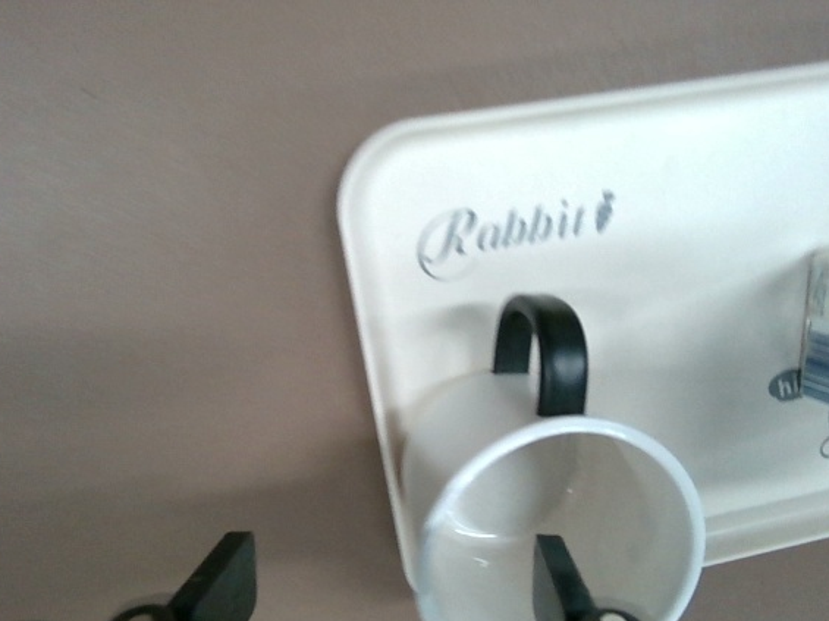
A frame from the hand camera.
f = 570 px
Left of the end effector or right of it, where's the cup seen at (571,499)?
right

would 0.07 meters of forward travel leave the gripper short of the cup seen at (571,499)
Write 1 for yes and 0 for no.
1

